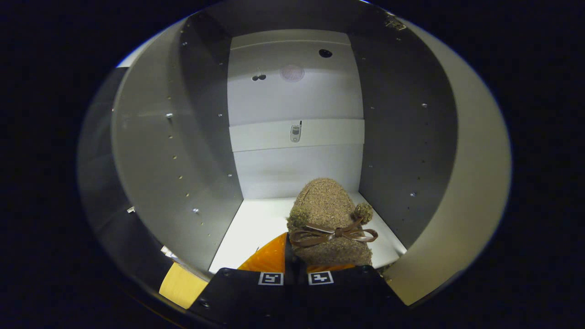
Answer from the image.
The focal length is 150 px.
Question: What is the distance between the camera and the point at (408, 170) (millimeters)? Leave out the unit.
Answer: 196

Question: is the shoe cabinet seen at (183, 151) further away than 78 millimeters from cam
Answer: Yes.

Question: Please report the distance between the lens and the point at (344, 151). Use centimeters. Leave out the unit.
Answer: 37.0

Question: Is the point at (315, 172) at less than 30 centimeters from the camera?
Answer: No.

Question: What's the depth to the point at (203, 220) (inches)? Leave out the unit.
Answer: 8.1

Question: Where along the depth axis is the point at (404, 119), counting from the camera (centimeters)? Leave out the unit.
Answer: 18.7

